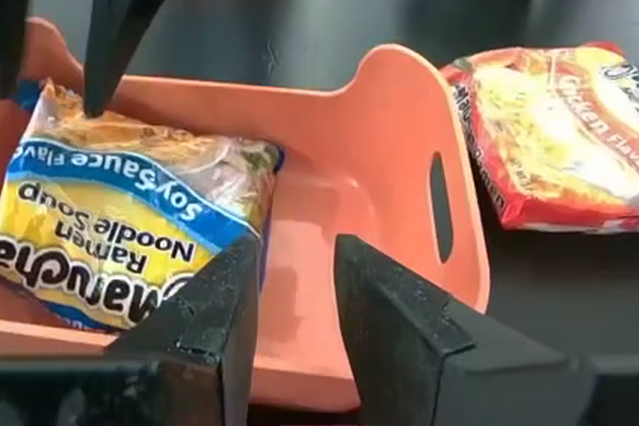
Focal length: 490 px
**Question:** What's the approach distance from the fingertips to the orange-red Maruchan packet located at <601, 162> (cm)?
**Answer:** 11 cm

**Question:** In which direction and by how much should the end effector translate sideways to align with the orange-red Maruchan packet located at <601, 162> (cm)?
**Answer:** 15 cm to the right

